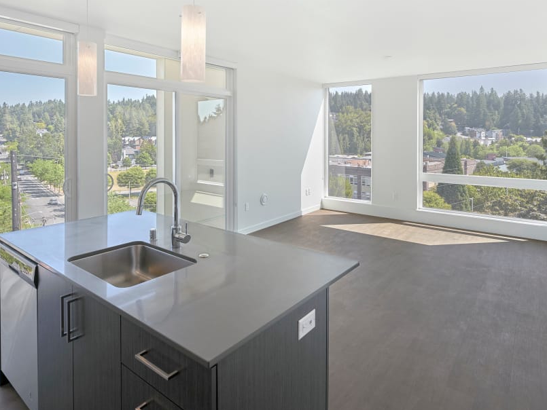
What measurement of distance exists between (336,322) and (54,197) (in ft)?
9.22

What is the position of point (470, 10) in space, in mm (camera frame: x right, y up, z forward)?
(1684, 1663, 3347)

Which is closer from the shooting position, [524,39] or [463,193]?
[524,39]

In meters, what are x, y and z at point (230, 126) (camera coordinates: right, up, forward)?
(-0.61, 1.11, 5.53)

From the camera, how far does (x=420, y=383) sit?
7.48ft

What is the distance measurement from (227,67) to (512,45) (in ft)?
11.5

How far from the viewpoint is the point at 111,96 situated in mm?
4082

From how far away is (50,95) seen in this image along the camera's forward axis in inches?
139

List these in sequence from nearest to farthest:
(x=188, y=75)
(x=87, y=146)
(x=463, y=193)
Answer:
(x=188, y=75), (x=87, y=146), (x=463, y=193)

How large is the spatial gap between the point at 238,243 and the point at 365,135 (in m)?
5.84

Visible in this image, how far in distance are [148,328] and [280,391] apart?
0.52 metres

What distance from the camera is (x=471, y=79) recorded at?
6256 mm

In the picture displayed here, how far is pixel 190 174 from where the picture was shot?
505 cm

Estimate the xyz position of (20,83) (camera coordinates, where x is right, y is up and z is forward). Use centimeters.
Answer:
(-216, 103, 332)

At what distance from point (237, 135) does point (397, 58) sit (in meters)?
2.40

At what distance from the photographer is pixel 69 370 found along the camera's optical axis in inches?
63.4

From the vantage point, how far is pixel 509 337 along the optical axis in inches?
111

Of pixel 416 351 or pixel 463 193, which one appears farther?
pixel 463 193

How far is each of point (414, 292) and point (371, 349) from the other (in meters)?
1.19

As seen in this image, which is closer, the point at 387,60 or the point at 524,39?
the point at 524,39

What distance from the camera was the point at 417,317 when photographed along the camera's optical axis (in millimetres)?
3142

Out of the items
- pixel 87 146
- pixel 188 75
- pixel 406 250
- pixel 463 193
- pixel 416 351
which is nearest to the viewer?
pixel 188 75

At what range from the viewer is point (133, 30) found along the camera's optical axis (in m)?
3.86
